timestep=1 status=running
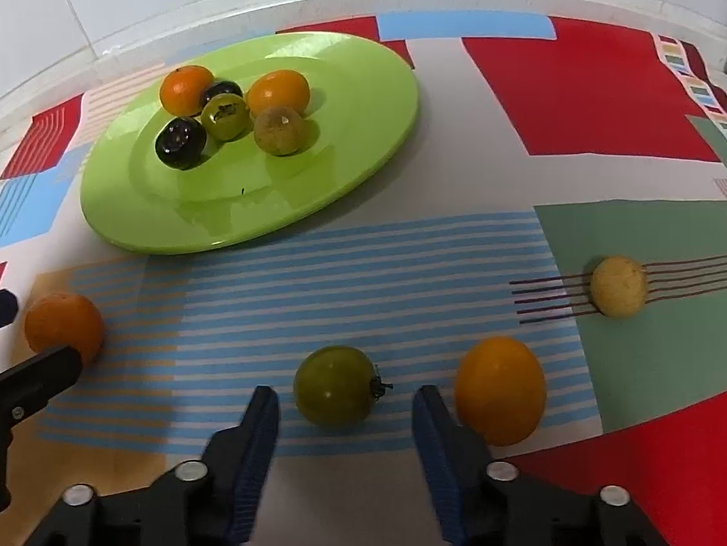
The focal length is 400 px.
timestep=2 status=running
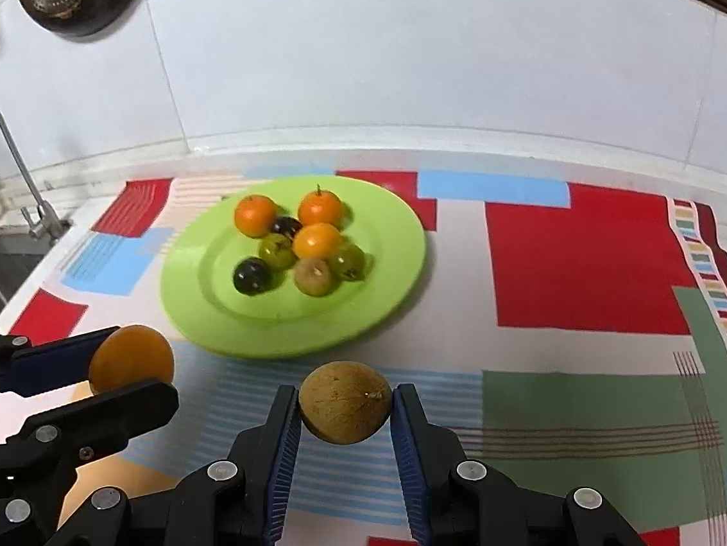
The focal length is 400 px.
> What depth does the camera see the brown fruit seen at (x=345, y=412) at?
About 106 mm from the camera.
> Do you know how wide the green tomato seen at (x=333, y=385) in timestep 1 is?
Maybe 29 mm.
